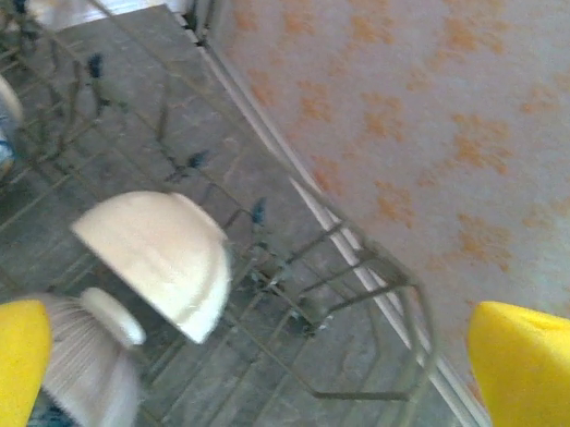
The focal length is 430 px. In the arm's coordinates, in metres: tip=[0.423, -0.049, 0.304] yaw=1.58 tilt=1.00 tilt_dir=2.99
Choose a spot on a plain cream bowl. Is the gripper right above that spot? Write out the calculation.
Plain cream bowl: at (162, 257)
Going straight down, the gripper lands at: (171, 383)
Error right in the picture ≈ -0.020 m
Error up in the picture ≈ 0.058 m
Picture right, in the arm's axes = (cos(yaw), sin(yaw)) = (cos(1.58), sin(1.58)) = (-0.009, 1.000)
Picture up, in the arm's axes = (-sin(yaw), cos(yaw)) = (-1.000, -0.009)
Move = error right × picture right + error up × picture up = -0.020 × (-0.009, 1.000) + 0.058 × (-1.000, -0.009) = (-0.058, -0.021) m
Goal = tip + move = (0.423, -0.049) + (-0.058, -0.021) = (0.365, -0.070) m
Length of the move = √((-0.058)² + (-0.021)²) = 0.062 m
Lined up (within 0.02 m)? 0.062 ≥ 0.02, so no
